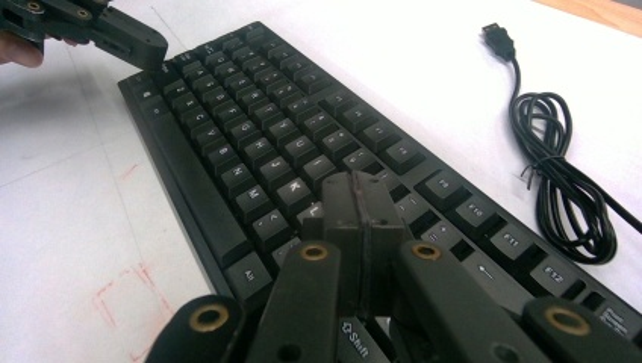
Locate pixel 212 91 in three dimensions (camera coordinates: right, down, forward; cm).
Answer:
(-7.3, -6.2, 22.5)

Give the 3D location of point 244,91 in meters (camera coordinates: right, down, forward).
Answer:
(-0.051, -0.062, 0.223)

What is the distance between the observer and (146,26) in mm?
216

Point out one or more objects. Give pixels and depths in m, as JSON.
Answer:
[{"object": "keyboard", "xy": [244, 127], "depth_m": 0.198}, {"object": "coil", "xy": [565, 201], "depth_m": 0.165}]

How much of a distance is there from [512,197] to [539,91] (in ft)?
0.34

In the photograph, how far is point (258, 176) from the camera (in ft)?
0.59

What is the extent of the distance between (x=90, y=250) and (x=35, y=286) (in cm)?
2.8

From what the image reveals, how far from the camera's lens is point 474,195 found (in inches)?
6.03

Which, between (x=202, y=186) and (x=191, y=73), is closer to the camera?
(x=202, y=186)

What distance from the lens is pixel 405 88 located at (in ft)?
0.79

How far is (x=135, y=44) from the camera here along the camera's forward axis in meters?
0.21

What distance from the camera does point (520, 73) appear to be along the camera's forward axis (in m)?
0.23

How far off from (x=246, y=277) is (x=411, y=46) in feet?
0.76

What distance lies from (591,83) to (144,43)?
0.999ft

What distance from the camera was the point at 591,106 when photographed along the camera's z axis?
0.22m

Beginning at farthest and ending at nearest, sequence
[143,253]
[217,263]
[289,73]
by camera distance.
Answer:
[289,73], [143,253], [217,263]

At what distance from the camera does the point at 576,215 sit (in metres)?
0.16

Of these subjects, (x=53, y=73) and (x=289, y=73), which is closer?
(x=289, y=73)
